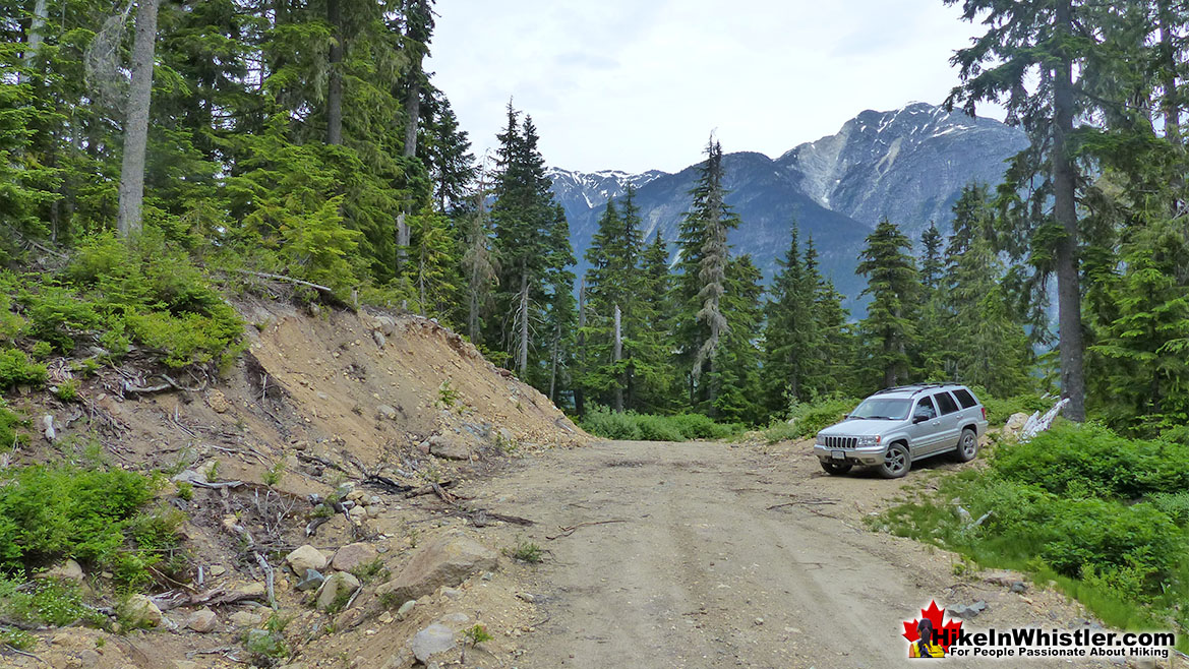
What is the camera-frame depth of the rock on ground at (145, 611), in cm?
496.1
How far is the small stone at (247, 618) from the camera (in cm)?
544.5
